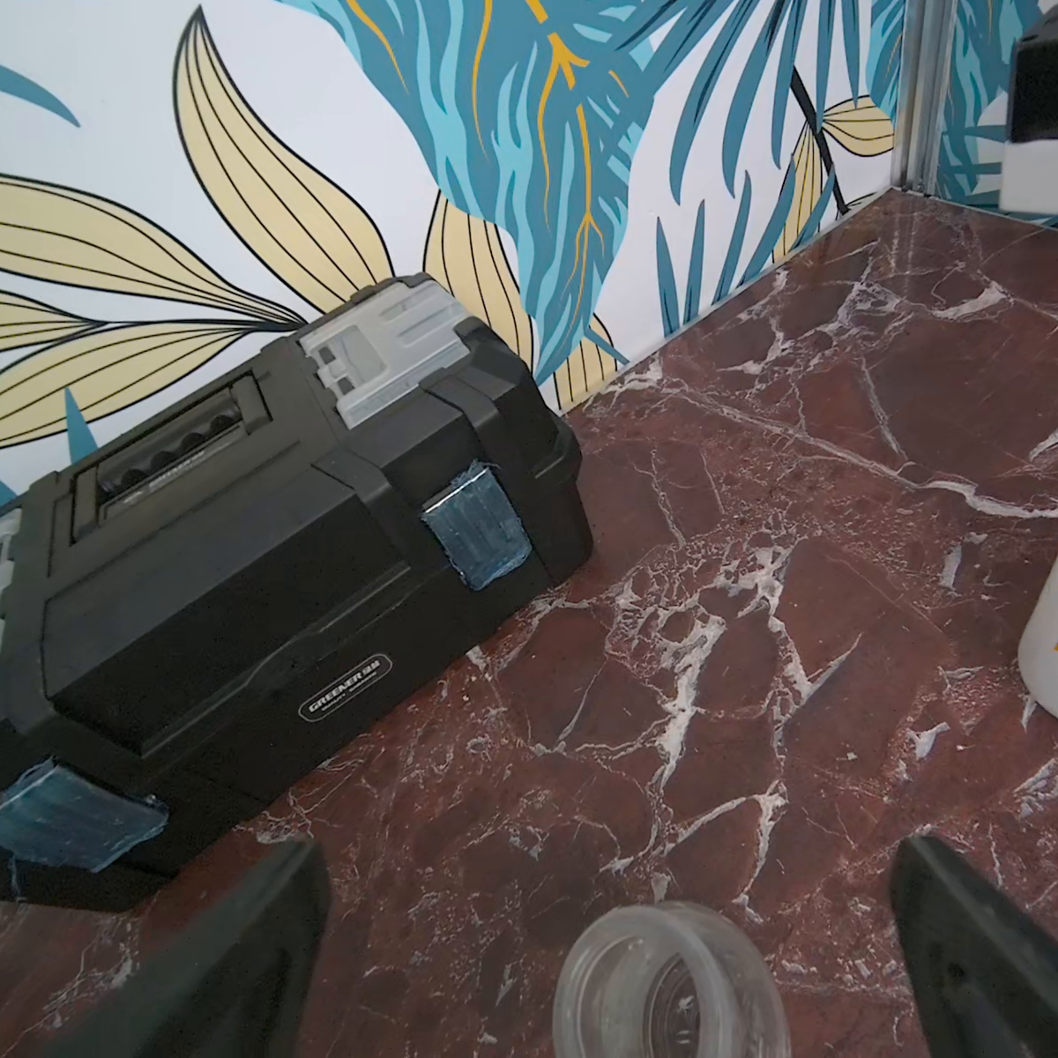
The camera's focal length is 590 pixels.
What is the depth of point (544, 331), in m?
0.571
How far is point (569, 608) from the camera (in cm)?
44.4
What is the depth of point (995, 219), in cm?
59.7
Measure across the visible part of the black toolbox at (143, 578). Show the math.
True span ~ 23.7 cm
Edges: (61, 470), (296, 779)
Span in the image = sqrt((296 - 61)**2 + (779 - 470)**2) = 388 px
